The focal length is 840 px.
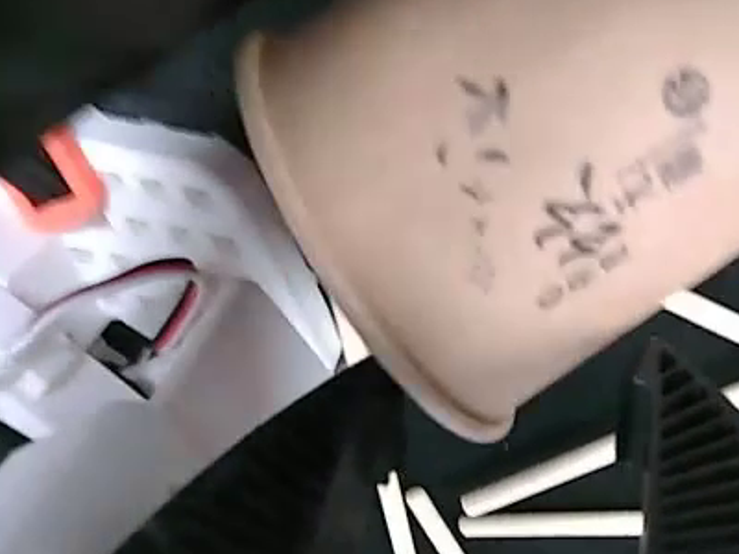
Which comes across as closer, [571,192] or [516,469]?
[571,192]

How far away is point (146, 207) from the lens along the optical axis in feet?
0.600

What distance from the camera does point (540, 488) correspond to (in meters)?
0.223

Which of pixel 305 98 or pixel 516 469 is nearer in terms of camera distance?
pixel 305 98

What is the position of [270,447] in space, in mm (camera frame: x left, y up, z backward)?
(13, -22, -111)

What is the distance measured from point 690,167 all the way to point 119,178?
0.119 meters

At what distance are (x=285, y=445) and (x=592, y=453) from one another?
0.125 meters

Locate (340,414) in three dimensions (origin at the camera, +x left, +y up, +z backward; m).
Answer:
(0.004, -0.019, -0.118)

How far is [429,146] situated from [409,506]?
0.149 metres

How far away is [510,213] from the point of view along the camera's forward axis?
0.361ft

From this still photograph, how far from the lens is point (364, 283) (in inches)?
4.51

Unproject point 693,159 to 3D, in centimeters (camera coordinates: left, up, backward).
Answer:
(-4.3, 1.6, -10.8)

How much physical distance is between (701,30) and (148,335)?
0.135m

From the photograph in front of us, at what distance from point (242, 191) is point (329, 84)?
72 mm

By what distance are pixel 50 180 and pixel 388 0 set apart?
9.7cm

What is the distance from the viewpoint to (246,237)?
0.182 meters

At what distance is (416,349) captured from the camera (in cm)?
12.0

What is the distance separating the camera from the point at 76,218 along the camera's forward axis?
0.605 feet

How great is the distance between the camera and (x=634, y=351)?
0.653ft

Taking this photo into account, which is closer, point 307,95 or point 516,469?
point 307,95

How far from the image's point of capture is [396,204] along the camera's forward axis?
0.362 ft
